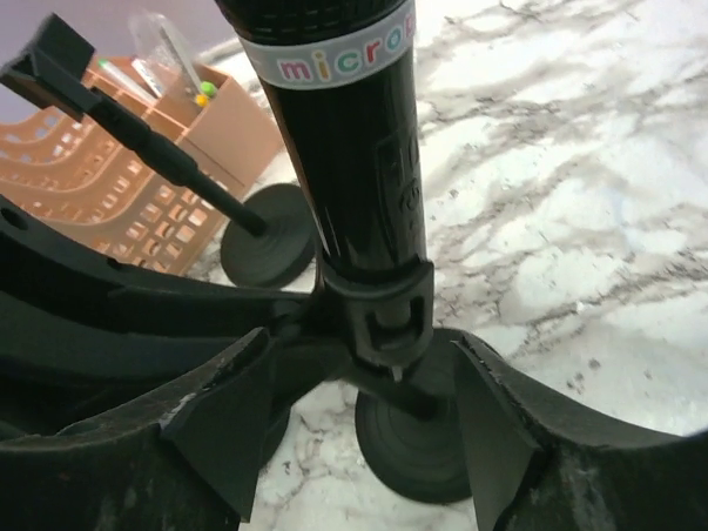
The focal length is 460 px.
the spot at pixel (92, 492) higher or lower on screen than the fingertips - Lower
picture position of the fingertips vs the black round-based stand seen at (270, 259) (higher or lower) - Lower
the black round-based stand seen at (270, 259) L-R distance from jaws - Left by 8.8 cm
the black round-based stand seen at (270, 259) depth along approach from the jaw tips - 19.8 cm
